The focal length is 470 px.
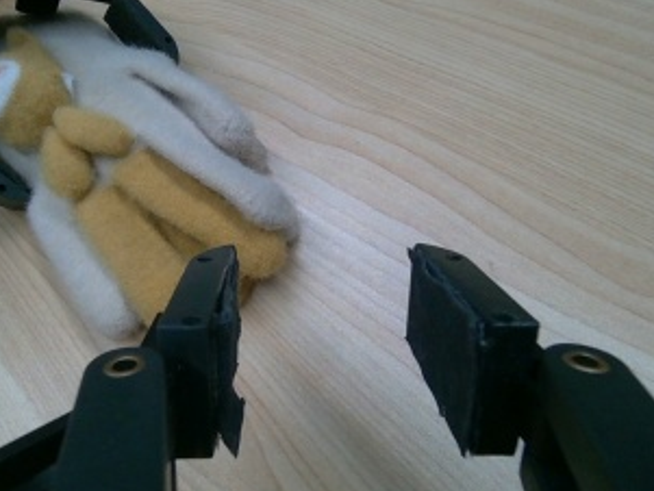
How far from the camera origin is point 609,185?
0.19 metres

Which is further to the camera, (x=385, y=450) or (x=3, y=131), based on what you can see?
(x=3, y=131)

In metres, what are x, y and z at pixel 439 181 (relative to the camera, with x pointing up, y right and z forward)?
(0.025, 0.044, 0.192)

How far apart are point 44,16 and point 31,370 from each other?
0.530 ft

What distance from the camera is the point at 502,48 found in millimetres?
235

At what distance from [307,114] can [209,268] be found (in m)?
0.14

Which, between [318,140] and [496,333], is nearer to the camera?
[496,333]

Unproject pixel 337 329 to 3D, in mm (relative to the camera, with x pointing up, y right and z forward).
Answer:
(-28, 3, 158)

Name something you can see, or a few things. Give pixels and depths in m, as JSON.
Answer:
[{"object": "plush rabbit", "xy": [140, 196], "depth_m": 0.159}]

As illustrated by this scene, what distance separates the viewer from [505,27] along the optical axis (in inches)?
9.63

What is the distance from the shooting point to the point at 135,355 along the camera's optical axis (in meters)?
0.07

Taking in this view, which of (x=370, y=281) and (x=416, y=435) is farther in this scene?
(x=370, y=281)

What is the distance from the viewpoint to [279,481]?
0.13 meters

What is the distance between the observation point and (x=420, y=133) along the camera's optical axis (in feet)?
0.68

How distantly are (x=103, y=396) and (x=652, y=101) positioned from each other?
0.24 m

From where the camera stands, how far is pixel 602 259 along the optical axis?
16.9cm

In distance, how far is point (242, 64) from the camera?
242 millimetres

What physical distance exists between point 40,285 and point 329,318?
11.1 centimetres
